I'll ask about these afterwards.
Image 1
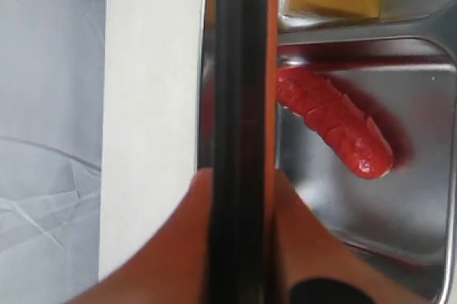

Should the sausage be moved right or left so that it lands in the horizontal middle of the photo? Left.
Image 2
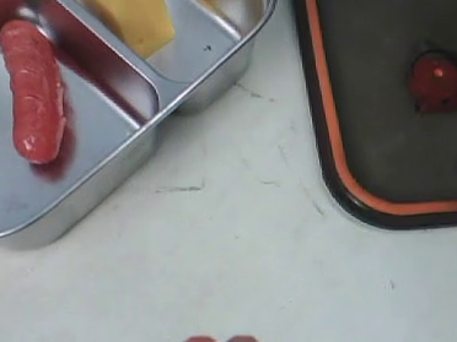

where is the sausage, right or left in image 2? Left.
